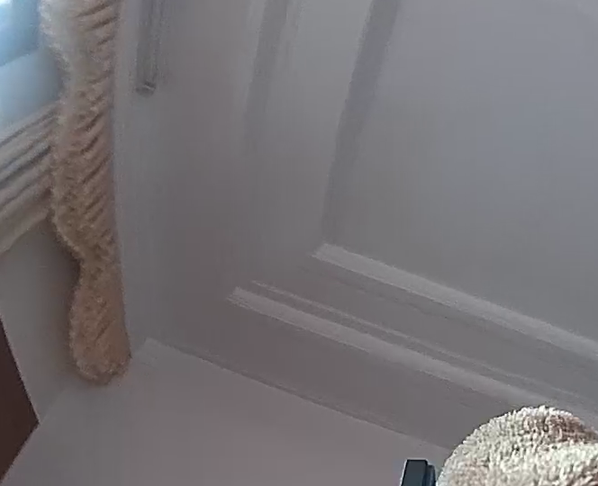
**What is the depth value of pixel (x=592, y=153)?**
About 137.6 cm.

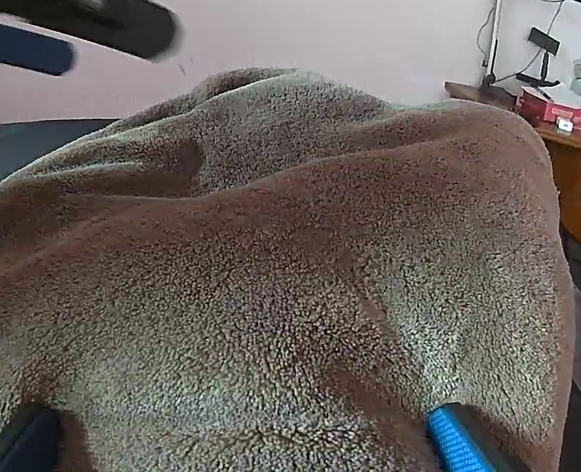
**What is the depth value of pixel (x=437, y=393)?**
About 10.7 cm.

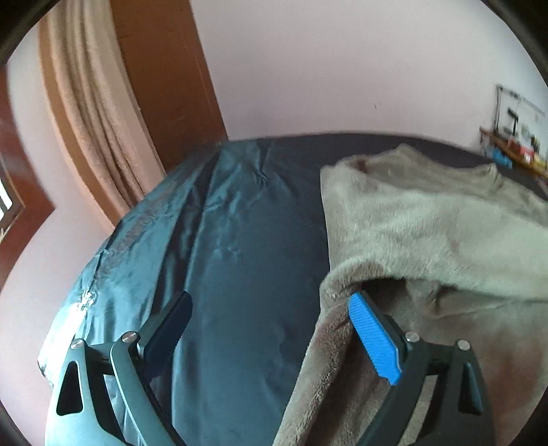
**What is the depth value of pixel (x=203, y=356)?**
About 15.6 cm.

